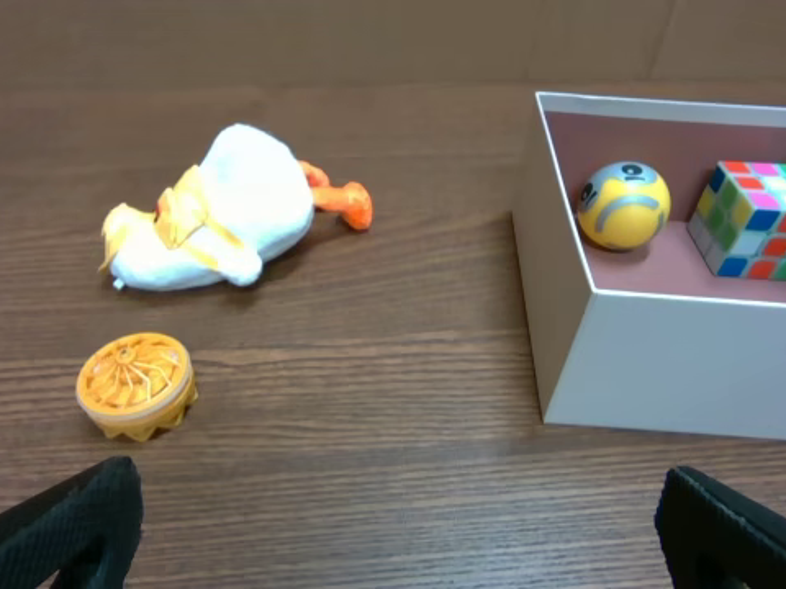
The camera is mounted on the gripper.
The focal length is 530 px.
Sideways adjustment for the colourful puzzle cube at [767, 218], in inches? I need to move sideways to line up with the colourful puzzle cube at [767, 218], and the move is 9 inches to the right.
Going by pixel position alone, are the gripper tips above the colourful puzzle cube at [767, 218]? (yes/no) No.
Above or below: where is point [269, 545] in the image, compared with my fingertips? Point [269, 545] appears below the fingertips in the image.
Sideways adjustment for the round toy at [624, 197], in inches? I need to move sideways to line up with the round toy at [624, 197], and the move is 5 inches to the right.
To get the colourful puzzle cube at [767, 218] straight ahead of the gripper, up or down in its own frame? For pointing at the colourful puzzle cube at [767, 218], the required vertical shift in the gripper's own frame is down.
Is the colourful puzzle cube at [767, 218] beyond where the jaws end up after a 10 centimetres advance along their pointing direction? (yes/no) Yes.
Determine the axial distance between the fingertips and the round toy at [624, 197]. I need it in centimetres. Counting only the direction the gripper points, the round toy at [624, 197] is ahead of the jaw tips by 26 centimetres.
